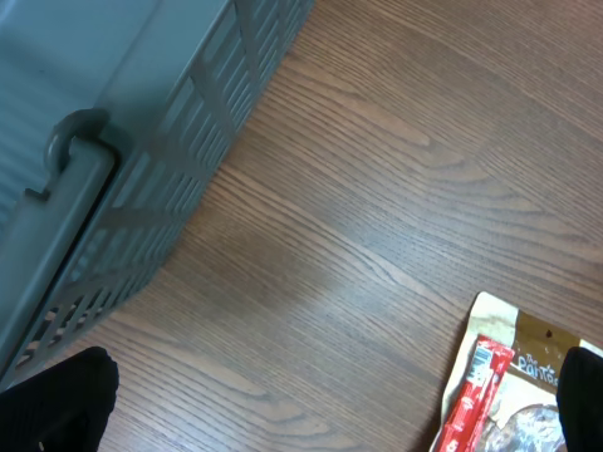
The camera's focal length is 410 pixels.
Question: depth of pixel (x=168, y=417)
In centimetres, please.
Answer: 38.3 cm

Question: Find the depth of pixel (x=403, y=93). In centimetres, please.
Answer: 39.0 cm

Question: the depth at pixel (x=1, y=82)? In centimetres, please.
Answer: 38.2 cm

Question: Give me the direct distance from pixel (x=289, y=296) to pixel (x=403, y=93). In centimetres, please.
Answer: 22.4 cm

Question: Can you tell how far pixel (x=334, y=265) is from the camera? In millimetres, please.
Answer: 385 mm

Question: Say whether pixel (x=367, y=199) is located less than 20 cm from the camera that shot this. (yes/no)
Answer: no

